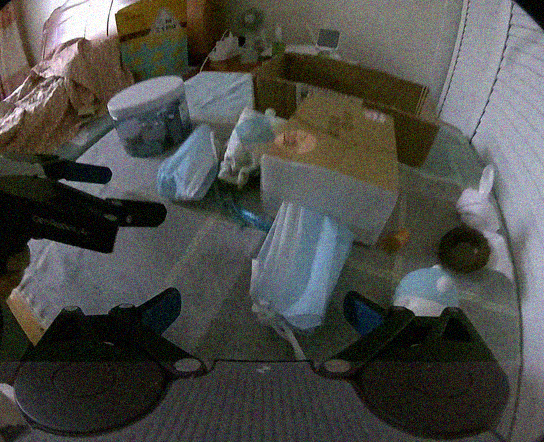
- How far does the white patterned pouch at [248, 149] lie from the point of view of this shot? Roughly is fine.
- 203 mm
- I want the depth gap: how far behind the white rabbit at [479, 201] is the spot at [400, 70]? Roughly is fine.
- 521 mm
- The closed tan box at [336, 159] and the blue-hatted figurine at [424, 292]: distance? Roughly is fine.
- 101 mm
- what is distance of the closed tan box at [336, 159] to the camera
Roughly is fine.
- 160 mm
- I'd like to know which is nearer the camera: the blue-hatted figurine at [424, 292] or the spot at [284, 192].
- the blue-hatted figurine at [424, 292]
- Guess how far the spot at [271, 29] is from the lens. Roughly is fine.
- 752 mm
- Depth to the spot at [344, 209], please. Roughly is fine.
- 170 mm
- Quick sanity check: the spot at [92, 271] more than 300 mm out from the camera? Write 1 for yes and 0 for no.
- 0
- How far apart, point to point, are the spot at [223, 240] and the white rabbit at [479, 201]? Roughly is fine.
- 228 mm
